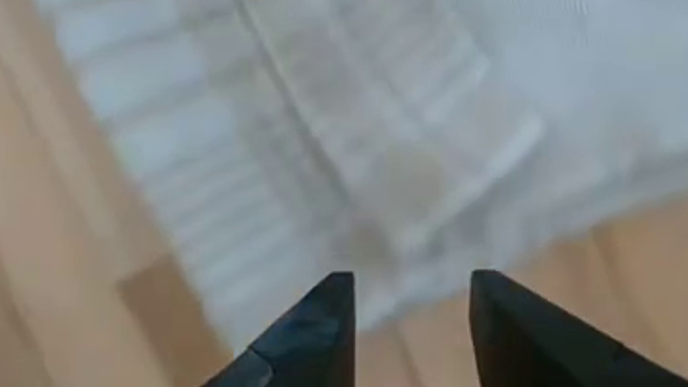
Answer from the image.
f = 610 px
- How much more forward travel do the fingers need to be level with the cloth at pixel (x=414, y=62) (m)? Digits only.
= 0.139
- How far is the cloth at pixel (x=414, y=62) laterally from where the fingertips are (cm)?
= right 1.3
